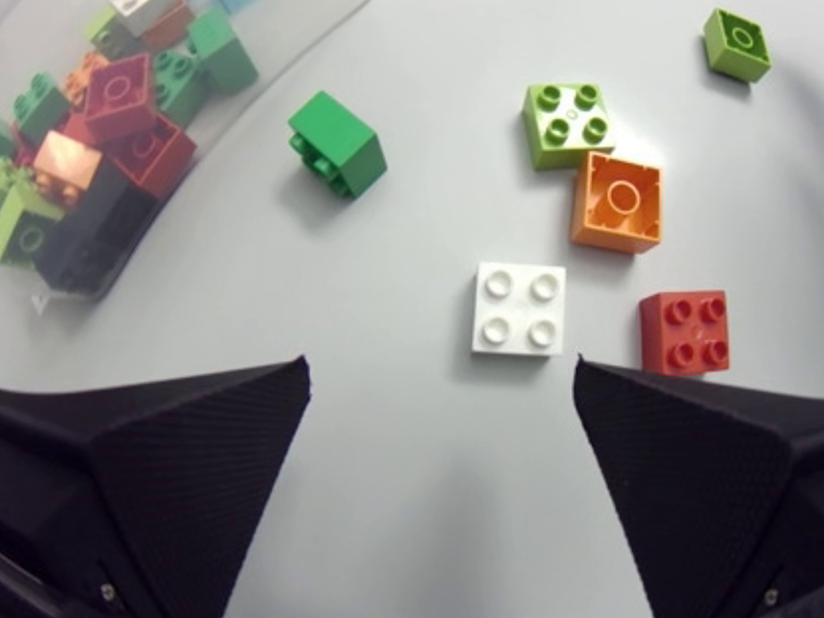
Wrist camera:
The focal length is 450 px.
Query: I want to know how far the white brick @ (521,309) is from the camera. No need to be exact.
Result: roughly 0.15 metres
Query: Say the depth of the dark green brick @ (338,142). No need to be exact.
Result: roughly 0.16 metres
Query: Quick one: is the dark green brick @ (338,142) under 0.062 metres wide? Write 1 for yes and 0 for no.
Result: 1
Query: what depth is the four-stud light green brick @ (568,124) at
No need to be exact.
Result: roughly 0.17 metres
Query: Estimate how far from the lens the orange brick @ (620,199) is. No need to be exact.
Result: roughly 0.17 metres
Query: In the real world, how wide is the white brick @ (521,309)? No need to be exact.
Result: roughly 0.03 metres
